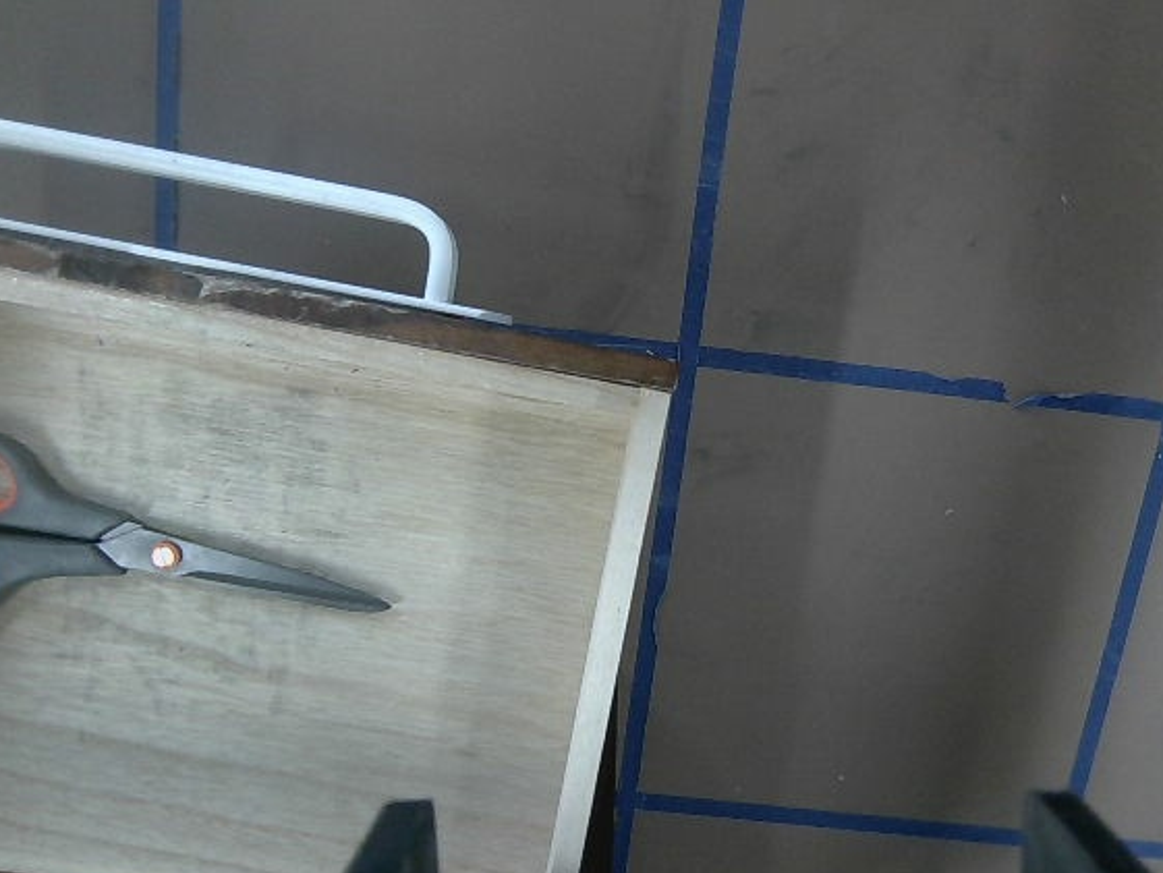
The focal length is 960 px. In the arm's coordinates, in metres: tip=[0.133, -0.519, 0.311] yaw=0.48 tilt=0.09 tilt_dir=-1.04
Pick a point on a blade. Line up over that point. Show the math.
Blade: pixel (133, 546)
Where the gripper would land: (674, 464)
Error right in the image ≈ -0.196 m
Error up in the image ≈ -0.002 m
Image right, in the arm's axes = (cos(yaw), sin(yaw)) = (cos(0.48), sin(0.48)) = (0.887, 0.462)
Image up, in the arm's axes = (-sin(yaw), cos(yaw)) = (-0.462, 0.887)
Move = error right × image right + error up × image up = -0.196 × (0.887, 0.462) + (-0.002) × (-0.462, 0.887) = (-0.173, -0.092) m
Target = tip + move = (0.133, -0.519) + (-0.173, -0.092) = (-0.040, -0.611) m
Length of the move = √((-0.173)² + (-0.092)²) = 0.196 m
Lined up to begin with (within 0.02 m)? 0.196 ≥ 0.02, so no
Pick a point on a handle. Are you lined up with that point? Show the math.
Handle: pixel (13, 135)
Where the gripper would land: (674, 464)
Error right in the image ≈ -0.209 m
Error up in the image ≈ 0.136 m
Image right, in the arm's axes = (cos(yaw), sin(yaw)) = (cos(0.48), sin(0.48)) = (0.887, 0.462)
Image up, in the arm's axes = (-sin(yaw), cos(yaw)) = (-0.462, 0.887)
Move = error right × image right + error up × image up = -0.209 × (0.887, 0.462) + 0.136 × (-0.462, 0.887) = (-0.248, 0.024) m
Target = tip + move = (0.133, -0.519) + (-0.248, 0.024) = (-0.115, -0.495) m
Length of the move = √((-0.248)² + 0.024²) = 0.249 m
Lined up (within 0.02 m)? 0.249 ≥ 0.02, so no
